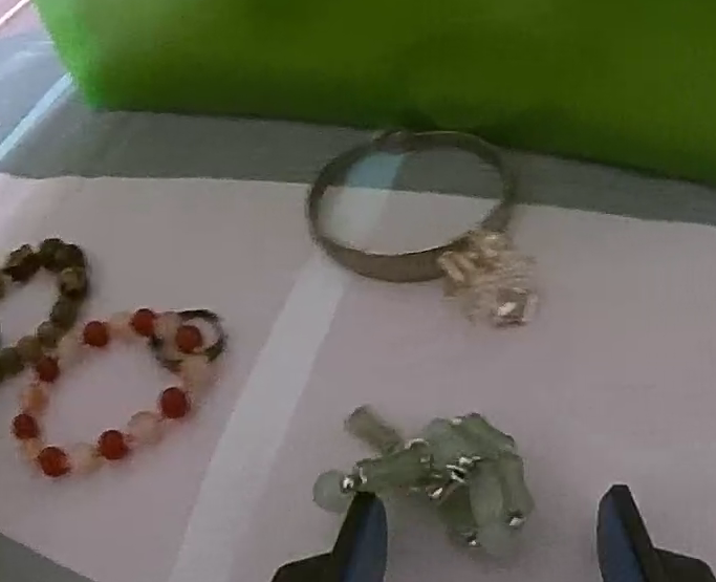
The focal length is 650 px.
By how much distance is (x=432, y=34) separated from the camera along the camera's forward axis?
6.71 inches

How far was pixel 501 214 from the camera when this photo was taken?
0.573 feet

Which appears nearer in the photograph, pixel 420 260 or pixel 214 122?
pixel 420 260

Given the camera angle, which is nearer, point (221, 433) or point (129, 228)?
point (221, 433)

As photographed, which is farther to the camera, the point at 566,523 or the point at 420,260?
the point at 420,260

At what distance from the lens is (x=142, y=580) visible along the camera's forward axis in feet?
0.44

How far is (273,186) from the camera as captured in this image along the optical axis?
0.681ft

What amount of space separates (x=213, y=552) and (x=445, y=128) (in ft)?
0.46

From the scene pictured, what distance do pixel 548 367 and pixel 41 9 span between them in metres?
0.25

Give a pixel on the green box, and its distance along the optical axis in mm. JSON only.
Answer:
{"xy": [422, 8], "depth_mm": 165}

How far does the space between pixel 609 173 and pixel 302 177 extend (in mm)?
96

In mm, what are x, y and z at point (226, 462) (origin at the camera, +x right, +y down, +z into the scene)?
(-32, 40, 149)

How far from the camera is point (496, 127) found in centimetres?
18.8

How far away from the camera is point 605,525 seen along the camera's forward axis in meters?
0.10

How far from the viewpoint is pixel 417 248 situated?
176 mm

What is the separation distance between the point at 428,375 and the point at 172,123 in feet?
0.53

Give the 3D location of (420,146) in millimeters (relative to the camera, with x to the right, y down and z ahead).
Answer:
(19, -46, 203)

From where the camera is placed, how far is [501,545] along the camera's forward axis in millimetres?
119
